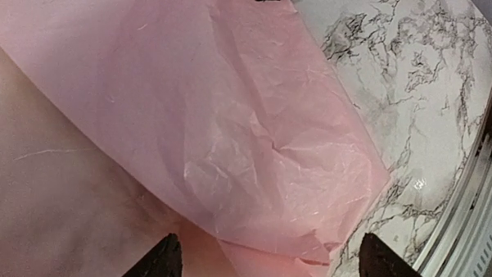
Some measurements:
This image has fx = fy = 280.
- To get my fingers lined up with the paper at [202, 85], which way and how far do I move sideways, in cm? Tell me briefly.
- From here, 4.3 cm left.
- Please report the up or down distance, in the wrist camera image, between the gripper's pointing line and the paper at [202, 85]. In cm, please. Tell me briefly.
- You need 2.7 cm up.
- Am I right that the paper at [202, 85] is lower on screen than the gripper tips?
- No.
